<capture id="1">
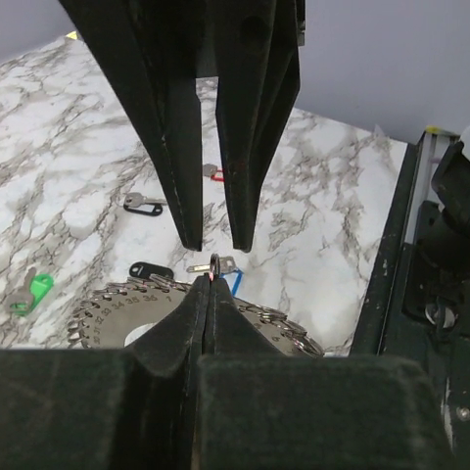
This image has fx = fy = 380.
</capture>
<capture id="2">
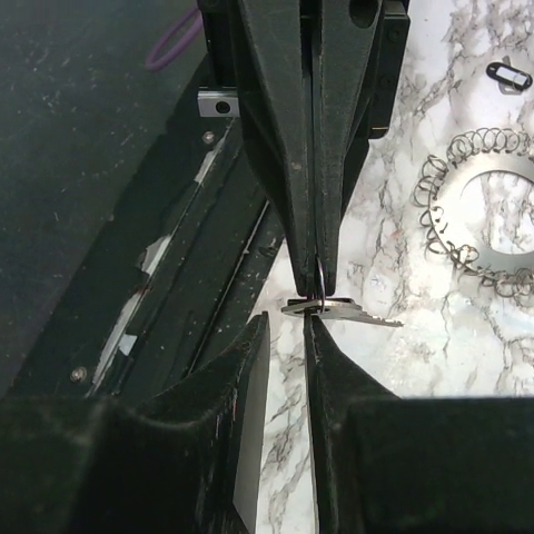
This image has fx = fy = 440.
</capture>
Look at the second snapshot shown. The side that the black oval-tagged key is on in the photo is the right.
